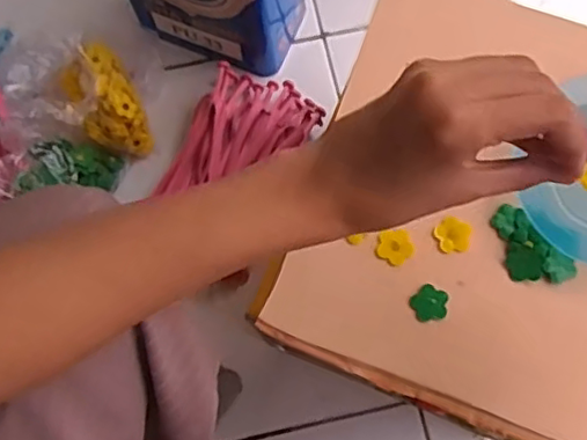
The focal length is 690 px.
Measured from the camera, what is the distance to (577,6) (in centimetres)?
76.9

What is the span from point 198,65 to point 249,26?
104 mm

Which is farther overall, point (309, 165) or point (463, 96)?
point (309, 165)

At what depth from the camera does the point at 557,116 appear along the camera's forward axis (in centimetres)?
27.0

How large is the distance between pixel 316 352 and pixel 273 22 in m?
0.373

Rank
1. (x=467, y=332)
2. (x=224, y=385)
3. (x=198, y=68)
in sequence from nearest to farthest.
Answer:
(x=467, y=332) → (x=224, y=385) → (x=198, y=68)

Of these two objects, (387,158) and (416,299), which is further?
(416,299)

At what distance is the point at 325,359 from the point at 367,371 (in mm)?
27

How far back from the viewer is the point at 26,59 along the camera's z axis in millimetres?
610

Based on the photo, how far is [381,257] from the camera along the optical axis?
448mm

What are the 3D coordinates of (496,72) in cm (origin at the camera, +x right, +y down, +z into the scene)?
(8.4, -6.1, 28.8)

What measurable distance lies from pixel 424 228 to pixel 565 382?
0.416ft

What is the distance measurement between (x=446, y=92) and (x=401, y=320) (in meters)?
0.199

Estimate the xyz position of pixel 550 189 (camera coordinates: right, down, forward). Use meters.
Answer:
(0.164, -0.020, 0.442)

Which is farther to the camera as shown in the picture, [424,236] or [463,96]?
[424,236]

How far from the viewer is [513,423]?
0.414m

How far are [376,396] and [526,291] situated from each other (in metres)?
0.267

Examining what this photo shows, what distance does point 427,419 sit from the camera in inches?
25.62

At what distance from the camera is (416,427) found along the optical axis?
649mm

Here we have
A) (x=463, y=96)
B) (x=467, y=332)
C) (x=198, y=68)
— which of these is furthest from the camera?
(x=198, y=68)

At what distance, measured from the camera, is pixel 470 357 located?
426mm

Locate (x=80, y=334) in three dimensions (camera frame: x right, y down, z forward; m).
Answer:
(-0.088, 0.047, 0.290)

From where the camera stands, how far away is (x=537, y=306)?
0.433 metres
